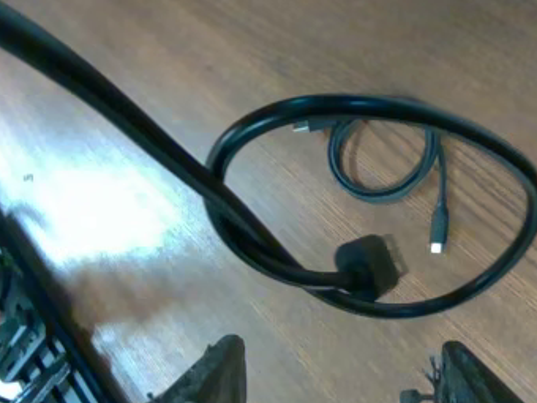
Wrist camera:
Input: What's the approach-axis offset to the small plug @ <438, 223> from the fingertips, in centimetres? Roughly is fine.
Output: 26 centimetres
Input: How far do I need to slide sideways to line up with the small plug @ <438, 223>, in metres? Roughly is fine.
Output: Right by 0.07 metres
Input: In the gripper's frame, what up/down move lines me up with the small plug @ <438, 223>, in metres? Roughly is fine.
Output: Down by 0.12 metres
